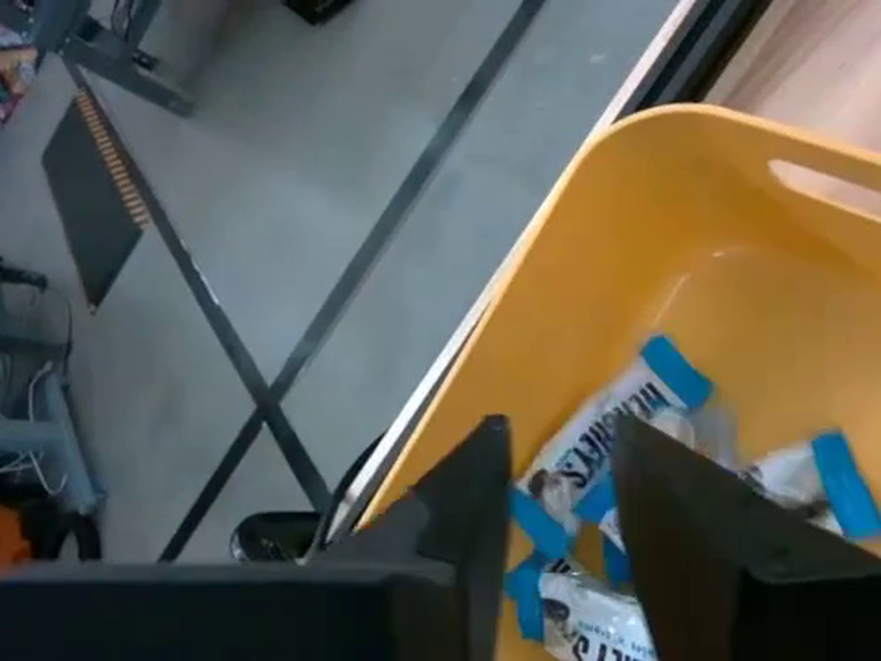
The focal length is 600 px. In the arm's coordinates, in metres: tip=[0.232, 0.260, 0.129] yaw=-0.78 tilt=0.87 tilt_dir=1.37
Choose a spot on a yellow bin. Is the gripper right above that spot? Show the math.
Yellow bin: at (859, 324)
Spot straight below the gripper: (734, 489)
Gap right in the picture ≈ 0.048 m
Gap up in the picture ≈ 0.051 m
Picture right, in the arm's axes = (cos(yaw), sin(yaw)) = (cos(-0.78), sin(-0.78)) = (0.711, -0.703)
Picture up, in the arm's axes = (-sin(yaw), cos(yaw)) = (0.703, 0.711)
Move = gap right × picture right + gap up × picture up = 0.048 × (0.711, -0.703) + 0.051 × (0.703, 0.711) = (0.070, 0.003) m
Goal = tip + move = (0.232, 0.260) + (0.070, 0.003) = (0.302, 0.263) m
Length of the move = √(0.070² + 0.003²) = 0.070 m
Lined up (within 0.02 m)? 0.070 ≥ 0.02, so no
